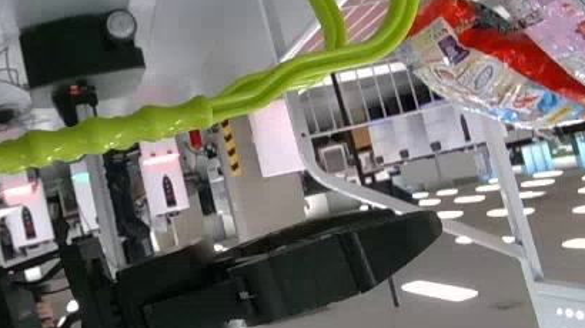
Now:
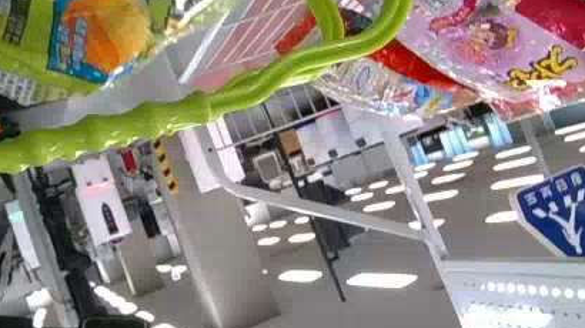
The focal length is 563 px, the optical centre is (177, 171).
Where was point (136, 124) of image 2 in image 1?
moved
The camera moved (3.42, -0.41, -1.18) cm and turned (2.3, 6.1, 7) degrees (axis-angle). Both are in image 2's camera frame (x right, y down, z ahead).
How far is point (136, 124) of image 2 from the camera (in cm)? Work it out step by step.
Same point in image 1: it moved, so can't triangulate
Estimated depth ≈ 18.4 cm
